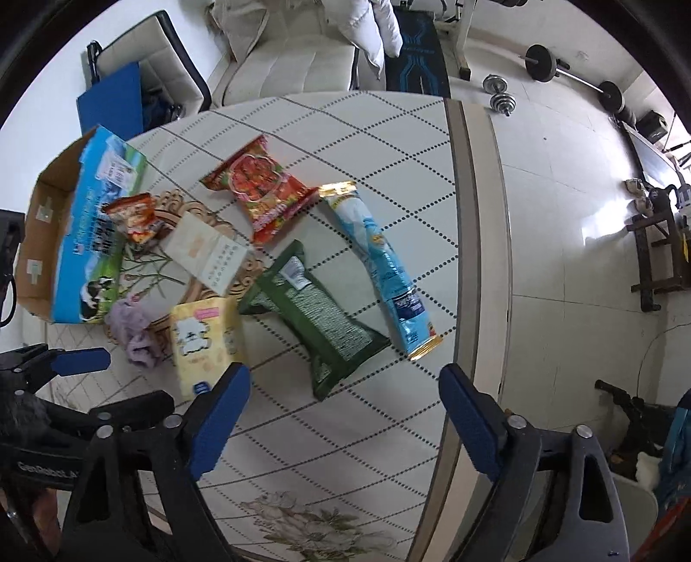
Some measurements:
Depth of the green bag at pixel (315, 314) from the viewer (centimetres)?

22.7

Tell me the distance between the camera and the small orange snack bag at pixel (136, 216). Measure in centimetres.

23.2

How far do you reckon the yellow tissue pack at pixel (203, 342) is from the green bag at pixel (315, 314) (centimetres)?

10.5

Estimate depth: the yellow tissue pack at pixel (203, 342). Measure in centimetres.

20.7

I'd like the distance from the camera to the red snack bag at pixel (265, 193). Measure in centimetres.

23.8

